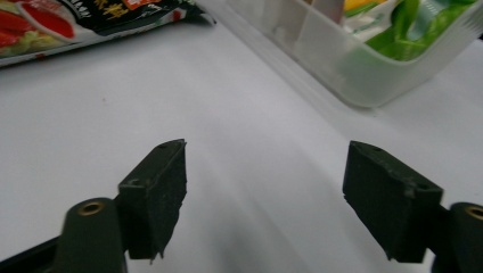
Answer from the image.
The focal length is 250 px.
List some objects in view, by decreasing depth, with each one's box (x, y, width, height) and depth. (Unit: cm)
- translucent plastic bin: [227, 0, 256, 107], 18.3 cm
- green plastic package: [367, 0, 108, 61], 14.3 cm

